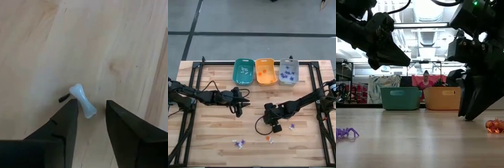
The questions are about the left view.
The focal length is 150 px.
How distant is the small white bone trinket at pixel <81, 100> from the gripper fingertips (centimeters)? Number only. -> 1.2
